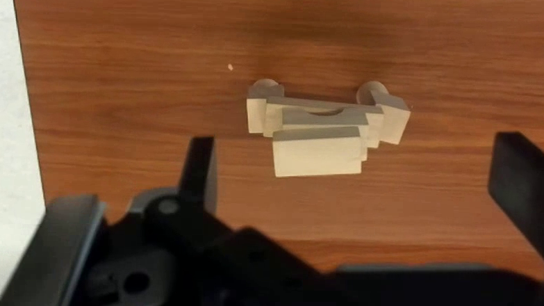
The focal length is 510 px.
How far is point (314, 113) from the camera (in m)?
0.39
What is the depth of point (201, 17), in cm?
44.6
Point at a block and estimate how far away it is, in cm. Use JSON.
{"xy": [314, 152], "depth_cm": 35.5}
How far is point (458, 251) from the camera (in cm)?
52.3
